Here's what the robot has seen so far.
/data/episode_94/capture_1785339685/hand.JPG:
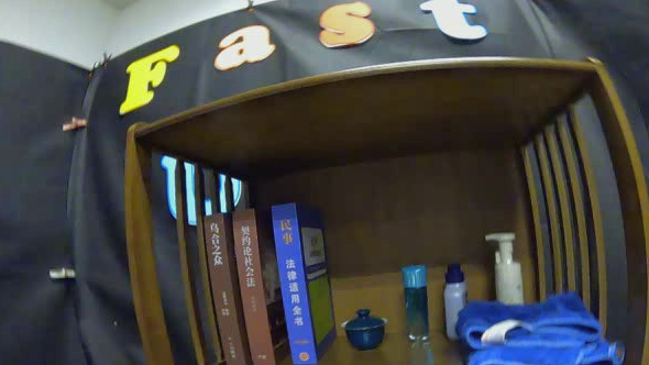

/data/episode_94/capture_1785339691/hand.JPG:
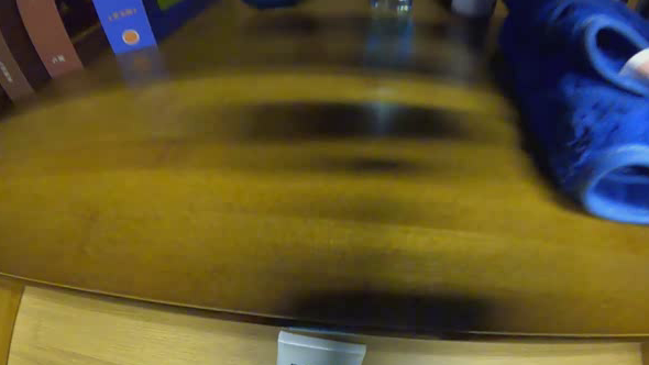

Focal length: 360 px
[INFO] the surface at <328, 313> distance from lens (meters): 0.08
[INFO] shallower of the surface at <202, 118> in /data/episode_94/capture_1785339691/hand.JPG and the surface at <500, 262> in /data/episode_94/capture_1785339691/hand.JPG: surface at <500, 262> in /data/episode_94/capture_1785339691/hand.JPG
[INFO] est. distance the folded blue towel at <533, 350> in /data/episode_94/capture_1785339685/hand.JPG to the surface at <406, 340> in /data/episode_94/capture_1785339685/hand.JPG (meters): 0.28
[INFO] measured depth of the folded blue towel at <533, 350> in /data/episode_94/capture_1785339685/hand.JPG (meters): 0.28
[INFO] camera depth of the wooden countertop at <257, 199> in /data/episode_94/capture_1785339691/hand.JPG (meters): 0.11
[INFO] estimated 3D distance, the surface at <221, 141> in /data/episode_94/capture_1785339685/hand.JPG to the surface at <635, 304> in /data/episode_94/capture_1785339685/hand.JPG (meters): 0.55
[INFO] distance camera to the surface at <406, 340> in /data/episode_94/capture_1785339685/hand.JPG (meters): 0.52
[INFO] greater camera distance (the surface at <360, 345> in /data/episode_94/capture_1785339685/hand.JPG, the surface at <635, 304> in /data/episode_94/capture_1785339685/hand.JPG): surface at <360, 345> in /data/episode_94/capture_1785339685/hand.JPG
